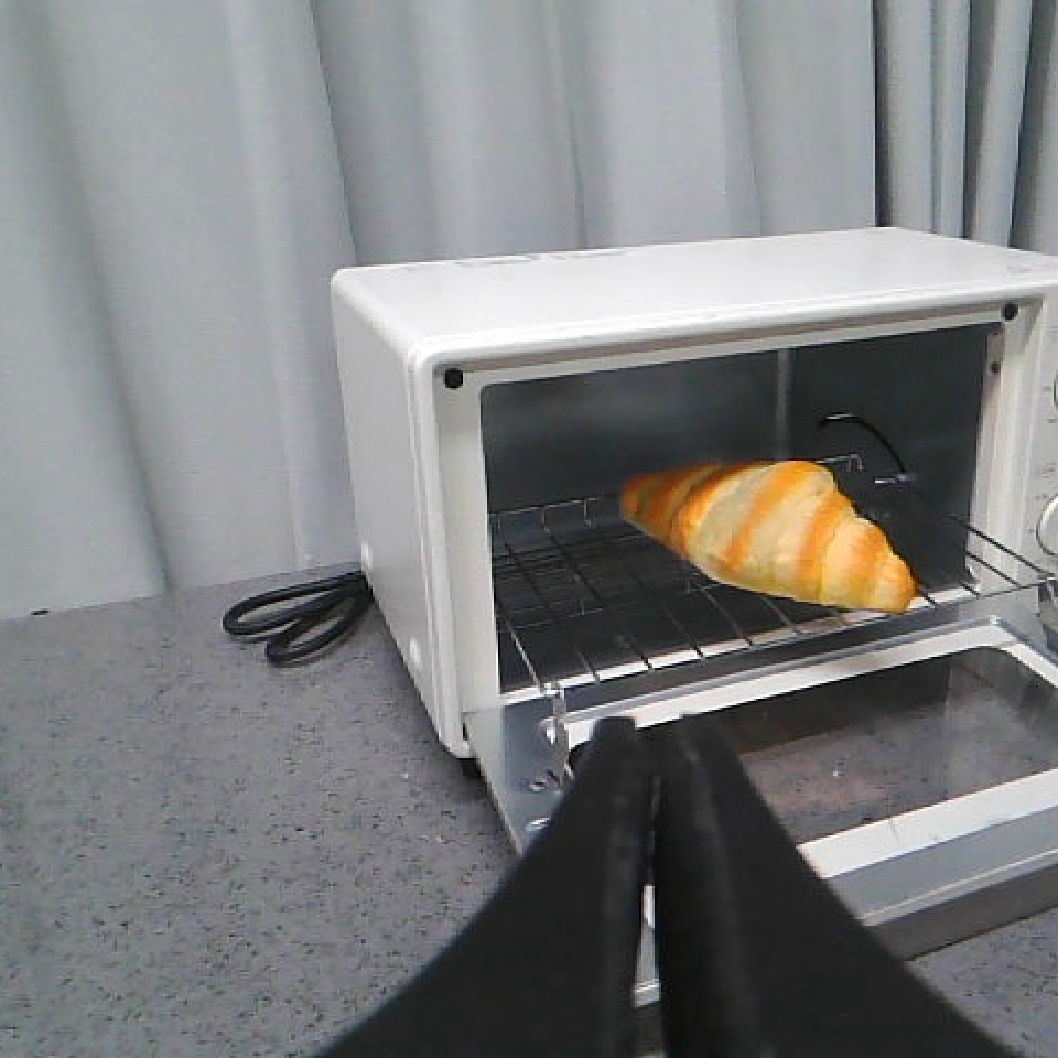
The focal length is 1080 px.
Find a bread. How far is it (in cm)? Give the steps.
Pixel: (765, 527)
Edge pixels: (758, 589), (785, 461)
Apparent size = √((785 - 758)² + (589 - 461)²) = 131 px
Physical size ≈ 5.9 cm
Depth = focal length × physical size / apparent size = 1080 × 5.9 / 131 = 48.6 cm
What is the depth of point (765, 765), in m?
0.491
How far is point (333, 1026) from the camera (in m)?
0.365
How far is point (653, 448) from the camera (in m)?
0.647
